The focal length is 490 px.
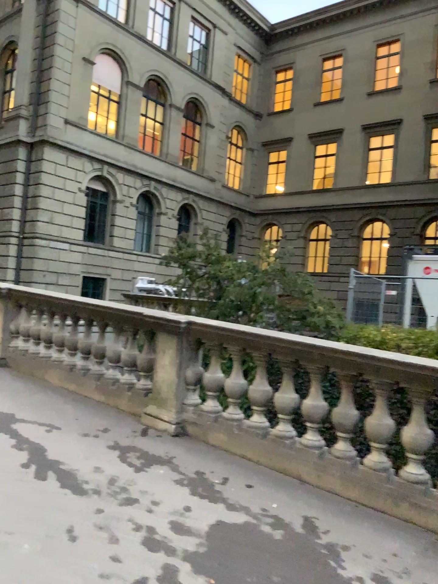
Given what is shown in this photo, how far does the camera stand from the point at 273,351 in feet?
12.8

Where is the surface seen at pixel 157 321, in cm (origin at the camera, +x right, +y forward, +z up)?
(-58, 461, -34)

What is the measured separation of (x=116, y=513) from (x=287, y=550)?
1024 millimetres

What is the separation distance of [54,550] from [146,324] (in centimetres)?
251

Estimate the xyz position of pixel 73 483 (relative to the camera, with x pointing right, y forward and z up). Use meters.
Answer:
(-0.97, 3.24, -1.32)

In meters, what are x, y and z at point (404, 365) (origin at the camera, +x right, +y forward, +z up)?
(1.22, 3.20, -0.52)

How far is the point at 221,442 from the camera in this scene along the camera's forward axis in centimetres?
411

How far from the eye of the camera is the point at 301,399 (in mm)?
3771

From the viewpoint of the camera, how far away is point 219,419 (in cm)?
419

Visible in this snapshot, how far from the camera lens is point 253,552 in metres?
2.67

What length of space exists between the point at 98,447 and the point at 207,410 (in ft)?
3.16

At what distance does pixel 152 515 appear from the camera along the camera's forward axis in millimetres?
2936

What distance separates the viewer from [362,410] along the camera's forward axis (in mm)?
3467

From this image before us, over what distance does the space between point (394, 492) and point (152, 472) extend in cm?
168

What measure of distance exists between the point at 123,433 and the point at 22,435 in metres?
0.81

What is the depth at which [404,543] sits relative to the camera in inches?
114

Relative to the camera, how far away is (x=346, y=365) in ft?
11.4
